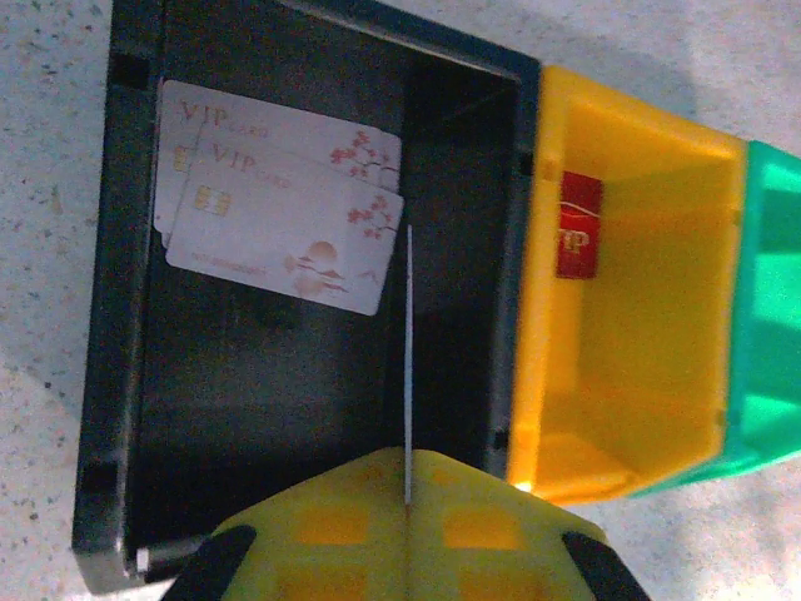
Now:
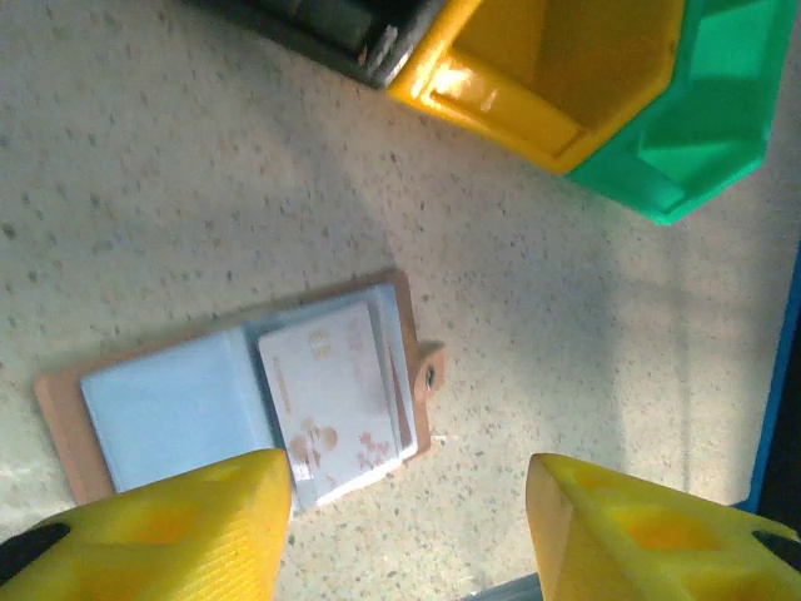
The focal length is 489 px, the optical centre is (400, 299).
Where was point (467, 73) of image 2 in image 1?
hidden
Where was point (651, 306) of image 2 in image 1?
[731, 531]
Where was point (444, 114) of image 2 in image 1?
hidden
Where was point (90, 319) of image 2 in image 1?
out of view
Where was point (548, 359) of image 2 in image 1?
out of view
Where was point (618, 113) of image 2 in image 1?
[668, 470]
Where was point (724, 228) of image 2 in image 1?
out of view
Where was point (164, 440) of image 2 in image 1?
out of view
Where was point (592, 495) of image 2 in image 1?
on the gripper
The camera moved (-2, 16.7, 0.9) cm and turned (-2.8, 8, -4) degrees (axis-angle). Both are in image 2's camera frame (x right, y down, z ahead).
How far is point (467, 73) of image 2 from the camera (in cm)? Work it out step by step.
Match in image 1: hidden, so can't triangulate
Depth ≈ 19.9 cm
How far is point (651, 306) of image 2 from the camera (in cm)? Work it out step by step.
Match in image 1: (731, 531)
Lens distortion: small
Corrected for the turn = (731, 531) rotated by (2.8, -8, 4) degrees = (620, 504)
Disparity in y = 504 - 306 = 198 px
Pixels from centre = 504 - 299 = 205 px
Depth = (focal length × move down - pixels from centre × move ahead) / disparity = (489 × 16.7 - 205 × 0.9) / 198 = (8166.3 - 184.5) / 198 = 7981.8 / 198 = 40.3 cm
